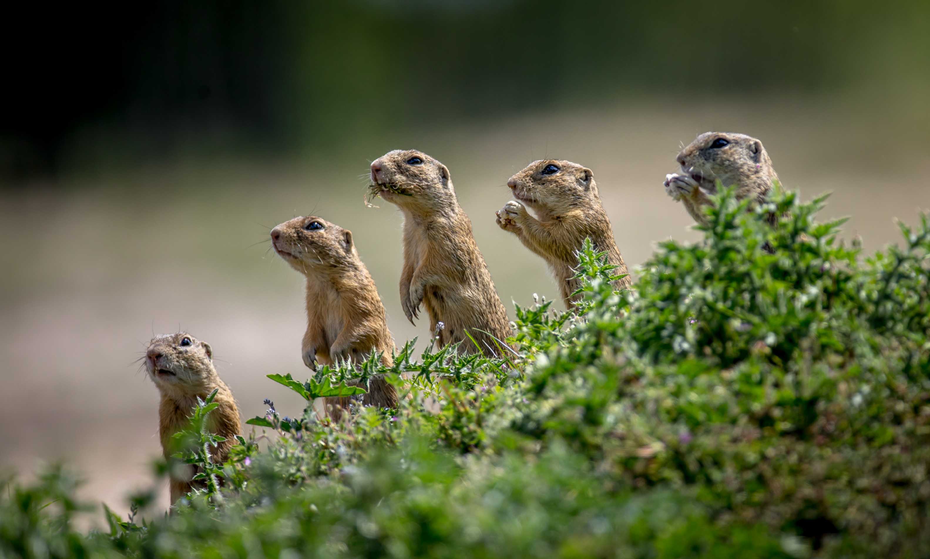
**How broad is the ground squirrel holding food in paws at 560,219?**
3.0 in.

